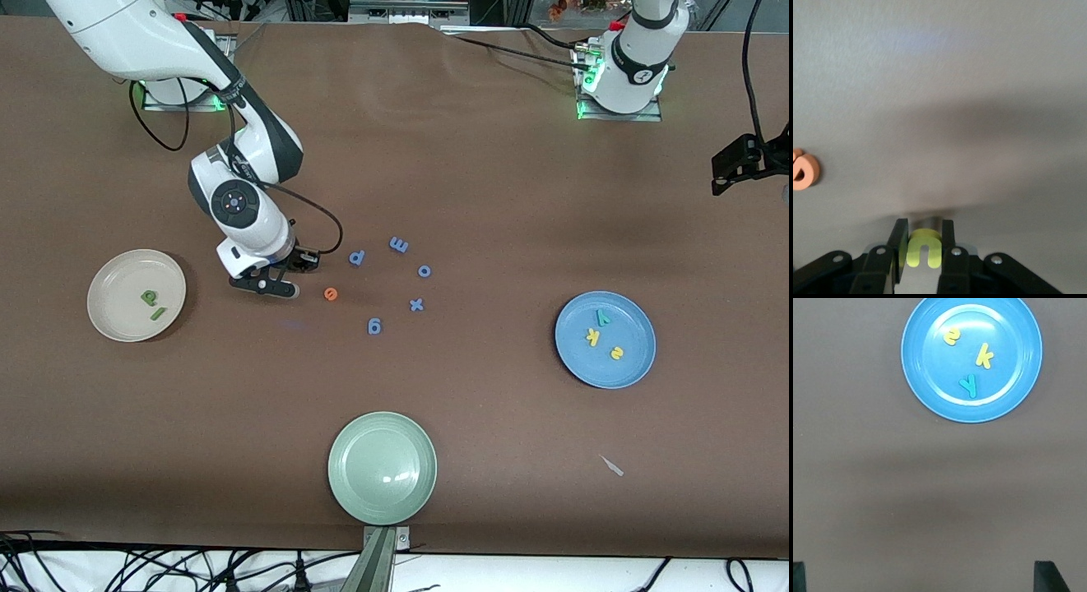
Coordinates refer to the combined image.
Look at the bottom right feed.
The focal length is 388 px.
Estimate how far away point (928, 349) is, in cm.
55.4
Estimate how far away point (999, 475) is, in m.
0.593
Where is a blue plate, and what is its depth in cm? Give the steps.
Position in the image: (1013, 319)
Opposite edges: (901, 351), (1042, 351)
Span in the image = 1042 - 901 = 141 px
True span: about 19.9 cm
Distance = focal length * true span / span in the image = 388 * 19.9 / 141 = 54.8 cm
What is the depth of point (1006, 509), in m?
0.601
